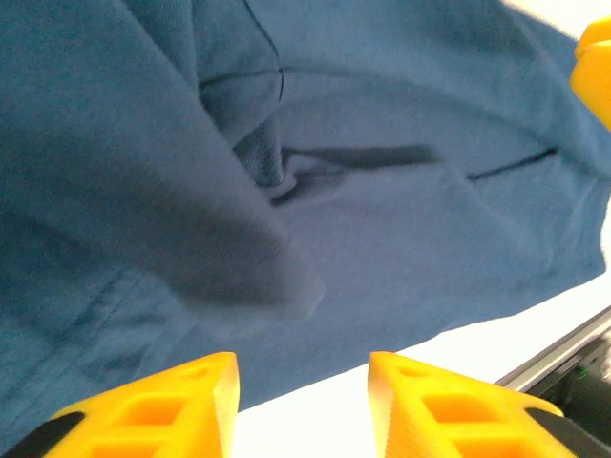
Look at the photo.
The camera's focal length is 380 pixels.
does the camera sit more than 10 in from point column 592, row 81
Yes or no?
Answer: no
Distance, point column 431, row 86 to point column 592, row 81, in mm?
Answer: approx. 78 mm
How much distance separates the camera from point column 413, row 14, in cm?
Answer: approx. 16.8 cm
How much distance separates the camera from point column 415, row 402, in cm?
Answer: approx. 6.6 cm
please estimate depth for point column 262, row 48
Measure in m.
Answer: approx. 0.119 m
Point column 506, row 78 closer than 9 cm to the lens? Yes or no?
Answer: no
